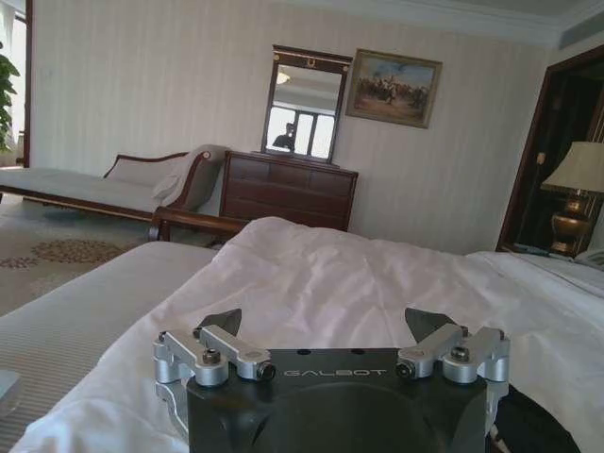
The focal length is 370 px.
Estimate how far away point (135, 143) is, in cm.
364.2
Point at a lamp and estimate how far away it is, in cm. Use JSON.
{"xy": [578, 176], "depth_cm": 223.0}
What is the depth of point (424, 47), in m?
3.36
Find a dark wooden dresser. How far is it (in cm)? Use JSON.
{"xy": [311, 193], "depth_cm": 320.1}
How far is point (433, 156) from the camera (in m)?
3.54
